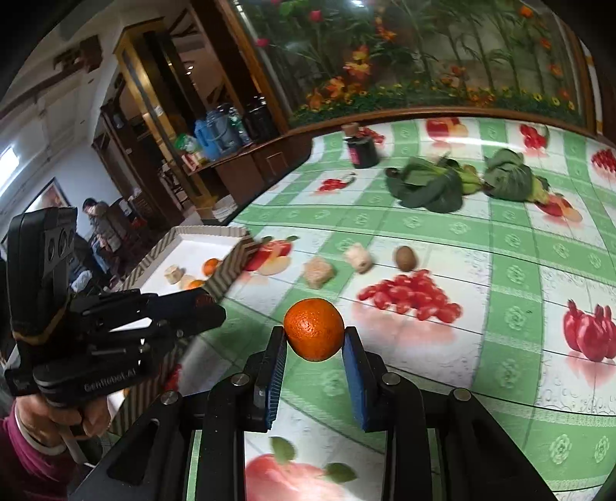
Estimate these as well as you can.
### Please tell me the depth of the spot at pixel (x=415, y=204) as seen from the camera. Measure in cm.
Approx. 28.2 centimetres

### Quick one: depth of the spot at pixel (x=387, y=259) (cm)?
Approx. 23.8 centimetres

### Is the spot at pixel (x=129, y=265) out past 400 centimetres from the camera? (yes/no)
No

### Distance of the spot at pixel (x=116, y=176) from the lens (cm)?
Approx. 310.1 centimetres

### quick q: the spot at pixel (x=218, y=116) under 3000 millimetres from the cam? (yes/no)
Yes

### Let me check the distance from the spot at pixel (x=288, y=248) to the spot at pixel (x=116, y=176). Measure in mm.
Approx. 4939 millimetres

